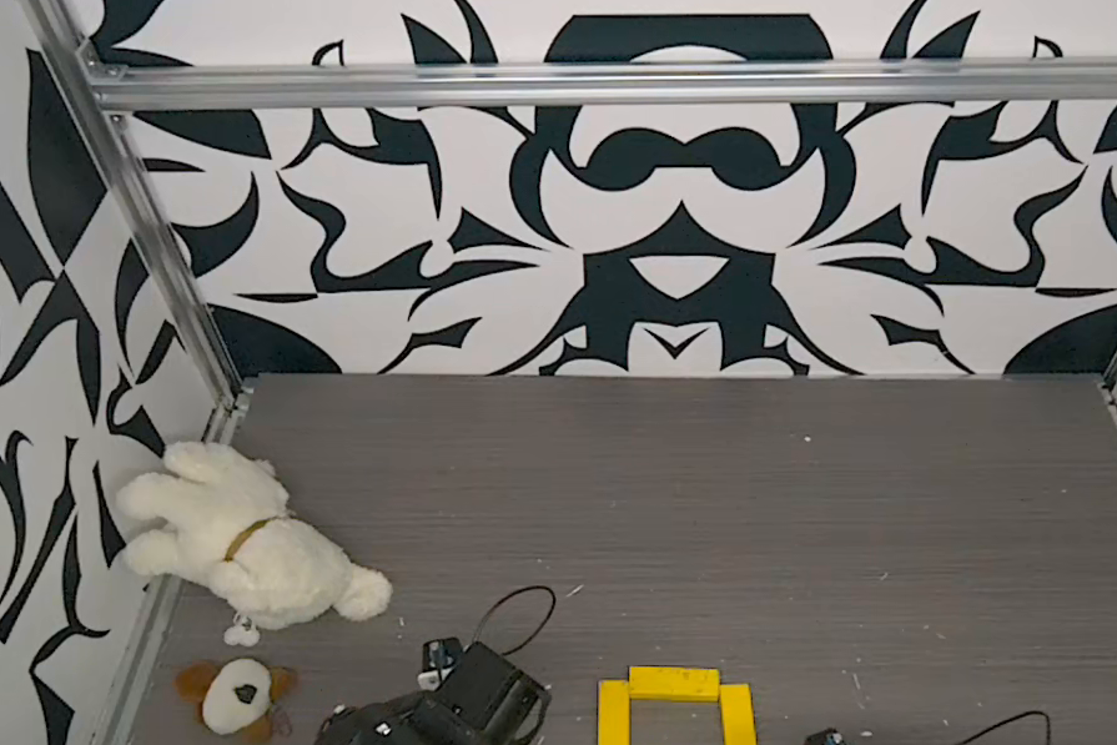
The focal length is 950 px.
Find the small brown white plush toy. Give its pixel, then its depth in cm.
(237, 698), 91.9 cm
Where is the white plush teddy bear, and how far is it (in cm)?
(215, 513), 96.9 cm
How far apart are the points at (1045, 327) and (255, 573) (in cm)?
98.9
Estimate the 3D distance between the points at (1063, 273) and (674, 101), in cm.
52.7
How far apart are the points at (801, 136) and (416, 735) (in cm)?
74.0
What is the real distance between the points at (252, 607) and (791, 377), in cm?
73.0
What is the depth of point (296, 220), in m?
1.076
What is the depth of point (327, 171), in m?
1.032
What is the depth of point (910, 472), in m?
1.190
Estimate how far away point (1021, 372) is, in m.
1.268
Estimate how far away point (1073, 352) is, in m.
1.252
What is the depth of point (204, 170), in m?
1.027
